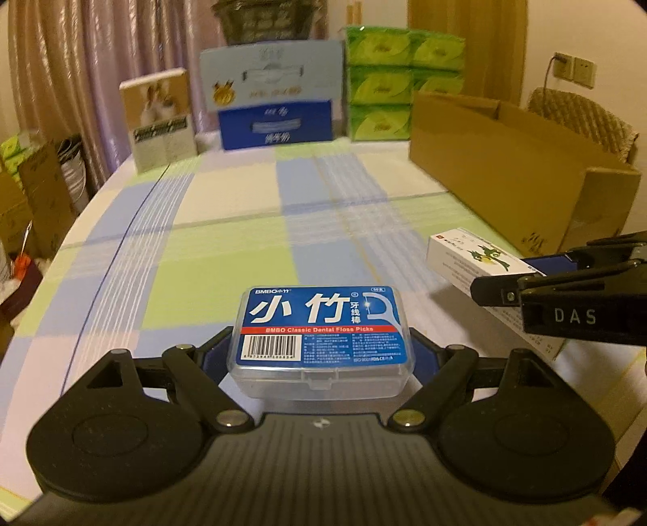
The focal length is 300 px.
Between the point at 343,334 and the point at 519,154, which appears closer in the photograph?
the point at 343,334

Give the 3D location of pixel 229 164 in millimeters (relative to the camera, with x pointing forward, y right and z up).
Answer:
(520, -169, 173)

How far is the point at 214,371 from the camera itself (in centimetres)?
11.3

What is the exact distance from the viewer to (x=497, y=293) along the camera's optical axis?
0.516ft

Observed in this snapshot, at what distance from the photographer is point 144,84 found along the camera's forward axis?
0.418 m

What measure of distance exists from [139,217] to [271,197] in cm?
20.0

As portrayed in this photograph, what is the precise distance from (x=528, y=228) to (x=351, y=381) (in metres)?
0.281

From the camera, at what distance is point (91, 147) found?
3.849 feet

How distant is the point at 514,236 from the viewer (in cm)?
30.2

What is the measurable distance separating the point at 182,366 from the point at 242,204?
13.45 inches

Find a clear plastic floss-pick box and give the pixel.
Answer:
(321, 340)

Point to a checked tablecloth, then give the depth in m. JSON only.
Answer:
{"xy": [242, 243], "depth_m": 0.328}

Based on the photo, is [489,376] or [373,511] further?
[489,376]

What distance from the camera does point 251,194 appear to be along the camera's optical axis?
422mm

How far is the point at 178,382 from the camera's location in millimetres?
73

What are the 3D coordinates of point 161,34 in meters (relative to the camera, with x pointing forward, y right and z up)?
(1.009, -0.779, 1.087)

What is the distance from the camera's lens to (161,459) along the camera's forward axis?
0.139ft

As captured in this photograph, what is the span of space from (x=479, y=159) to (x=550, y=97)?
73.8 cm

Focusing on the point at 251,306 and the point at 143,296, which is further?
the point at 143,296
